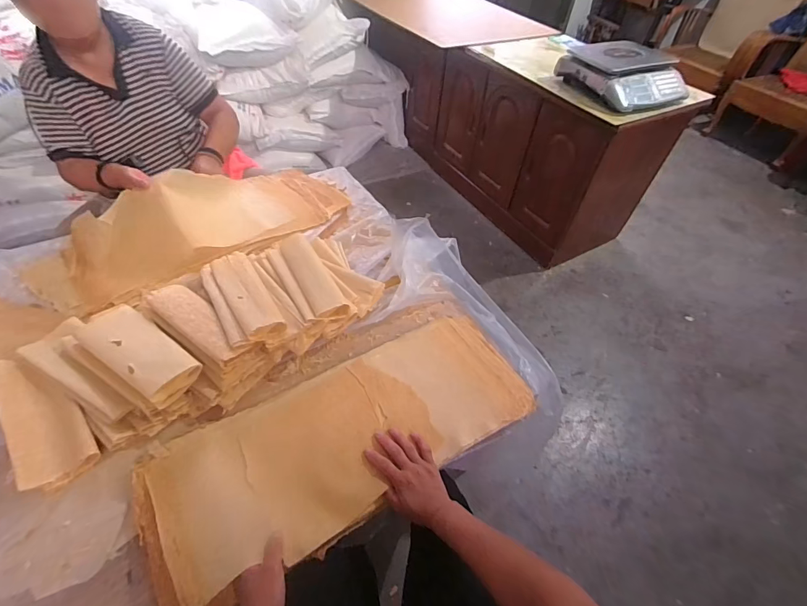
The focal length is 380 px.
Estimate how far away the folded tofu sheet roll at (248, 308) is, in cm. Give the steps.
Edges: (227, 256), (269, 348)
Real span ≈ 21.9 cm
Apparent span = √((269 − 227)² + (348 − 256)²) = 101 px
Distance = focal length × real span / apparent span = 380 × 21.9 / 101 = 82.4 cm
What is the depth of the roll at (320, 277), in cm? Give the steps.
Edges: (288, 237), (341, 314)
Real span ≈ 22.4 cm
Apparent span = √((341 − 288)² + (314 − 237)²) = 93 px
Distance = focal length × real span / apparent span = 380 × 22.4 / 93 = 91.5 cm
